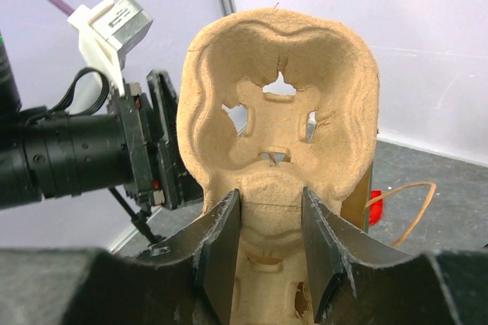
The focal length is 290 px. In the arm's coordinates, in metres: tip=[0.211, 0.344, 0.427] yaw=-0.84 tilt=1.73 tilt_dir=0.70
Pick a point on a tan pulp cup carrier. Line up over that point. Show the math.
Tan pulp cup carrier: pixel (262, 43)
Spot straight below the gripper: (271, 196)
Offset right in the picture ≈ 0.004 m
Offset up in the picture ≈ 0.065 m
Picture right, in the arm's axes = (cos(yaw), sin(yaw)) = (cos(-0.84), sin(-0.84)) = (0.667, -0.745)
Picture up, in the arm's axes = (-sin(yaw), cos(yaw)) = (0.745, 0.667)
Move = offset right · picture right + offset up · picture up = 0.004 · (0.667, -0.745) + 0.065 · (0.745, 0.667) = (0.051, 0.040) m
Target = tip + move = (0.211, 0.344) + (0.051, 0.040) = (0.262, 0.384) m
Length of the move = √(0.051² + 0.040²) = 0.065 m
Lined up before moving (within 0.02 m)? 0.065 ≥ 0.02, so no
